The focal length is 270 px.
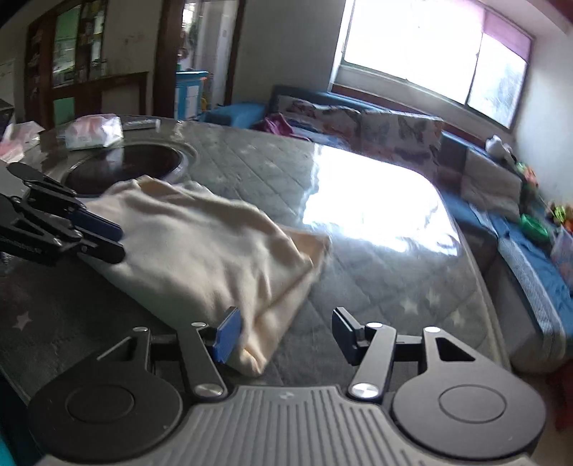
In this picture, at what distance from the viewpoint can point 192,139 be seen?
1.762ft

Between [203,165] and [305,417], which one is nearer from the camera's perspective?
[305,417]

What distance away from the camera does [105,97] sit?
2.026 meters

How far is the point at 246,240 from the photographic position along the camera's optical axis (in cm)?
24.2

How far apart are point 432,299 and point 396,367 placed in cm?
10.8

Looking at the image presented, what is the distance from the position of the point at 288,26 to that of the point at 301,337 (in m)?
2.224

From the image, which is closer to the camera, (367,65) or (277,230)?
(277,230)

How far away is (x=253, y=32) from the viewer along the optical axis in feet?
5.216

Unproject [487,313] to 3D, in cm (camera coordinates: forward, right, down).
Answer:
(24.5, 24.1, 7.8)

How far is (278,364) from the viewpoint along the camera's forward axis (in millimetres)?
176

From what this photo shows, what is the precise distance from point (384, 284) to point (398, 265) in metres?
0.044

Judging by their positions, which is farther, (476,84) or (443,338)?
(476,84)

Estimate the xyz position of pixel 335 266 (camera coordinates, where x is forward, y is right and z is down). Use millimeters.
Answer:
(272, 50, 19)

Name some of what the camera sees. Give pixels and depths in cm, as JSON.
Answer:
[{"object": "quilted grey table cover", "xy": [376, 287], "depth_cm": 25.6}, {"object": "cream cloth", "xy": [201, 250], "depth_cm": 22.0}, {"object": "dark round inset", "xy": [143, 161], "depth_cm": 42.1}]

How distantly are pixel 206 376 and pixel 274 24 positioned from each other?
2.306 metres

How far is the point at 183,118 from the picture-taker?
9.866 feet

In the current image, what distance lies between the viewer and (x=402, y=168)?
1.995 ft

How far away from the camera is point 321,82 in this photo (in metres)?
1.761
